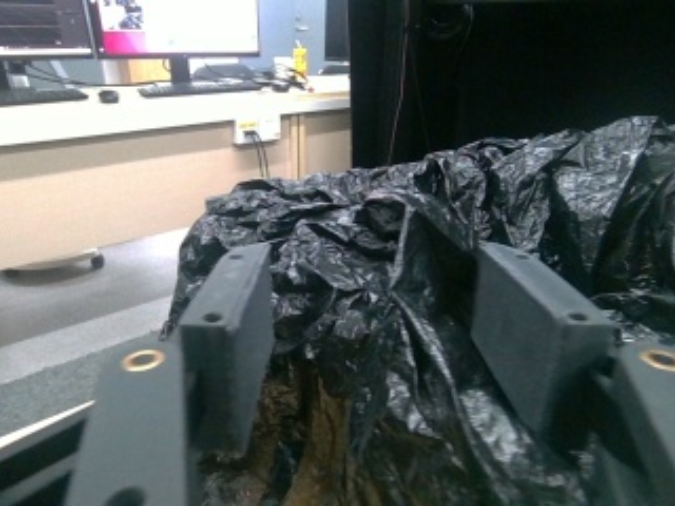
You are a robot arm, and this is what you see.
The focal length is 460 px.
Operator: How far is the surface at x=667, y=24 to the surface at x=481, y=133?
Robot: ~0.56 metres
Operator: Say which is nearer to the lens: the surface at x=353, y=55 or the surface at x=330, y=112.
Robot: the surface at x=353, y=55
Operator: The surface at x=233, y=70 nearer to the lens than the surface at x=79, y=357?
Robot: no
Operator: Out of the surface at x=481, y=133 and the surface at x=667, y=24, which is closer in?
Robot: the surface at x=667, y=24
